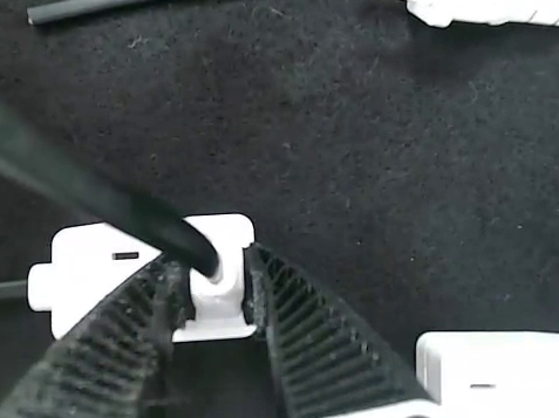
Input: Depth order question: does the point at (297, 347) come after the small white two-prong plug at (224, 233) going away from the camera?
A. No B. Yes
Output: A
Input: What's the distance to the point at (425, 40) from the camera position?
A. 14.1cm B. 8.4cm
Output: A
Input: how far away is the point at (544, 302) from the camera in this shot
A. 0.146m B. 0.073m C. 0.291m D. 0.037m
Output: A
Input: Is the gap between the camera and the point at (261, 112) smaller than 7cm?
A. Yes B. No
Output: B
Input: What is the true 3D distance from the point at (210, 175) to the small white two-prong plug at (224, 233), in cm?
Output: 1.7cm
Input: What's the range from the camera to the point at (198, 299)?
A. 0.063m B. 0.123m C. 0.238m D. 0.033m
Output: B
